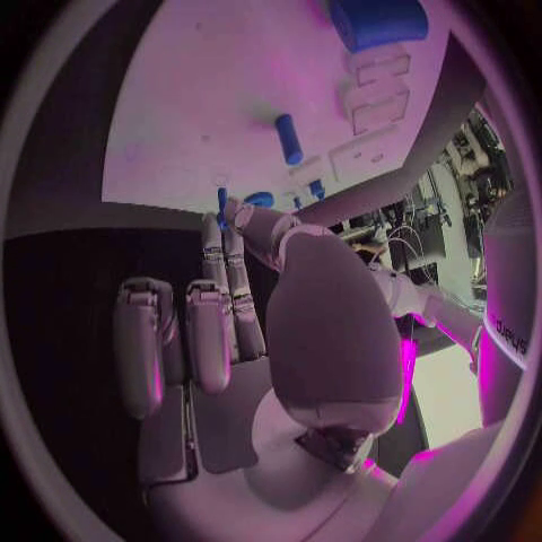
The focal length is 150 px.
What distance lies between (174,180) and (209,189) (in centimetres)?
5.5

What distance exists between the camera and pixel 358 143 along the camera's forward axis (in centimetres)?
16.5

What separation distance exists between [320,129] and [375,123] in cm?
8.0

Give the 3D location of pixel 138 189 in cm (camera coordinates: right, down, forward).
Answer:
(-16.2, -8.2, 14.0)

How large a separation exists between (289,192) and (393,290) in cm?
32.1

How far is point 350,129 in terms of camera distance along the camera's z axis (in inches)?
5.59

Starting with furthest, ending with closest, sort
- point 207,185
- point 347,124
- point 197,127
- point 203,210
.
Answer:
1. point 203,210
2. point 207,185
3. point 347,124
4. point 197,127

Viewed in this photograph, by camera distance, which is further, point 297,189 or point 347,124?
point 297,189

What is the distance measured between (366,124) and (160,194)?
0.873 ft

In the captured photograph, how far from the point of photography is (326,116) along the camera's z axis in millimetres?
125

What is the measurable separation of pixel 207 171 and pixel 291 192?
168 millimetres

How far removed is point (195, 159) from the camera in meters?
0.14

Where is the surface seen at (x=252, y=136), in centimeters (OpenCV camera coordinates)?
(-1.5, -11.3, 13.5)

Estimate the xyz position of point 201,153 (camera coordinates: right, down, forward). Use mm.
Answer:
(-70, -100, 135)

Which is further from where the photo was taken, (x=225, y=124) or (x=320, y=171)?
(x=320, y=171)

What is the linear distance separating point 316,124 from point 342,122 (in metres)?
0.03

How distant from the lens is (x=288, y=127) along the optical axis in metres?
0.11

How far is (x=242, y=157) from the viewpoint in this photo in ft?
0.53

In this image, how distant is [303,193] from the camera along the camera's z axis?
0.29 m

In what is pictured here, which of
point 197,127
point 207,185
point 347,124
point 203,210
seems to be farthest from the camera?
point 203,210

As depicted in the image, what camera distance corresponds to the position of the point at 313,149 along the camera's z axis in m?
0.17

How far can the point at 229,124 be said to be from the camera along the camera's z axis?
4.50 inches
